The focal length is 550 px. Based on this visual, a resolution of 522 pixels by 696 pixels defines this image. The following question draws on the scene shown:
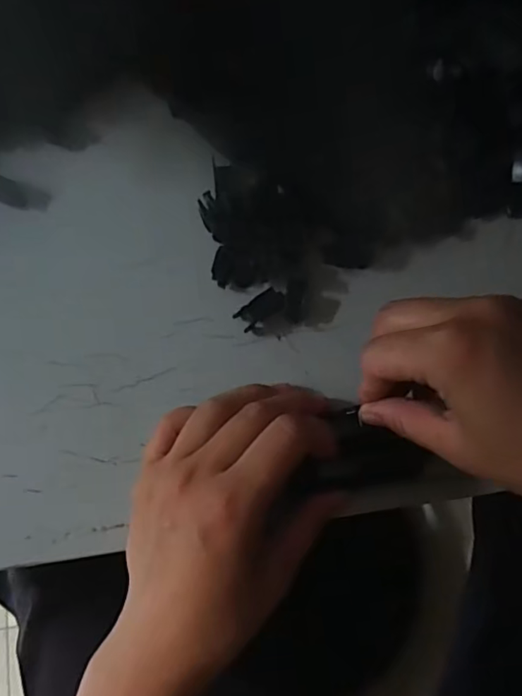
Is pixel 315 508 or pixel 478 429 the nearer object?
pixel 478 429

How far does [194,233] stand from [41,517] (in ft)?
0.545

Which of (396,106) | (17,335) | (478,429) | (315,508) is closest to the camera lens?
(478,429)

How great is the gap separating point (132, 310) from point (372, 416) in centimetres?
13.6

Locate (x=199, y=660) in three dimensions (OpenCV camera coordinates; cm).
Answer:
(-2.4, 12.1, 21.3)

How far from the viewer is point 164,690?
8.33 inches

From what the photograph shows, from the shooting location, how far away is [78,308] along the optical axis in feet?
0.965

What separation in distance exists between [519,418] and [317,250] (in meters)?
0.149

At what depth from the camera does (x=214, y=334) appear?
289 millimetres

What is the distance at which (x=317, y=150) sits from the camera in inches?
12.39

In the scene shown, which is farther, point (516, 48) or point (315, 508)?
point (516, 48)

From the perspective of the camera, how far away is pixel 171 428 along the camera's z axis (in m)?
0.259

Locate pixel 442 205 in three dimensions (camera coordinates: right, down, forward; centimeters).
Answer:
(10.5, -8.2, 31.8)

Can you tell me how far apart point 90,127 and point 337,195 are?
0.150 m

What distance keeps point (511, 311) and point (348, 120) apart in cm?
16.2

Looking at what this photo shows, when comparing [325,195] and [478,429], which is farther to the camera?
[325,195]

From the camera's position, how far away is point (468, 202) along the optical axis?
1.053 ft

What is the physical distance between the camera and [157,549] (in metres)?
0.228

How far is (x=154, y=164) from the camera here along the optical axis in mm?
320

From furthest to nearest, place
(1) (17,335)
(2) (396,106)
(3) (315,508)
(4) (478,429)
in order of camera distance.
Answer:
1. (2) (396,106)
2. (1) (17,335)
3. (3) (315,508)
4. (4) (478,429)

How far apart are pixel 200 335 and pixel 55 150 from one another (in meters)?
0.141

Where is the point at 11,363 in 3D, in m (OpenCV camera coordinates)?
(-0.129, 0.008, 0.285)

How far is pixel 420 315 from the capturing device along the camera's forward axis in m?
0.227
